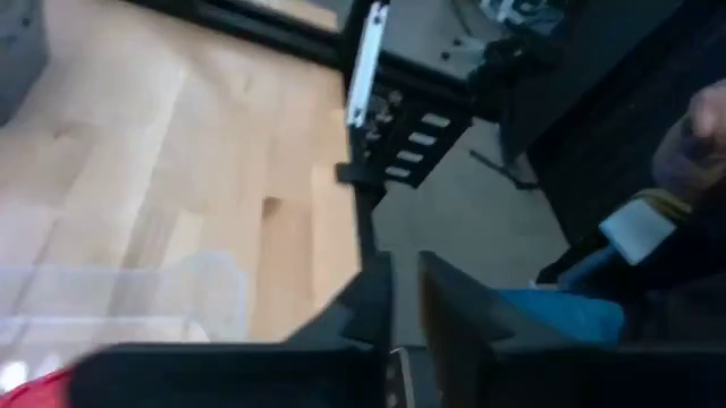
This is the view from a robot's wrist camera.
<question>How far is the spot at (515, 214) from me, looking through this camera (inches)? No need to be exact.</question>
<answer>about 76 in</answer>
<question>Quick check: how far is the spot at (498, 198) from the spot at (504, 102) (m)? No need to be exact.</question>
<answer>about 1.42 m</answer>
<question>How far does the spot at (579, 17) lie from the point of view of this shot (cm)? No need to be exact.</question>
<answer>about 180 cm</answer>
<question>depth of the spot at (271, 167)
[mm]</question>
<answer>about 366 mm</answer>
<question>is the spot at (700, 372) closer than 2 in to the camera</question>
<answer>yep</answer>
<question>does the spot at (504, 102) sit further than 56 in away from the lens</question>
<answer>nope</answer>
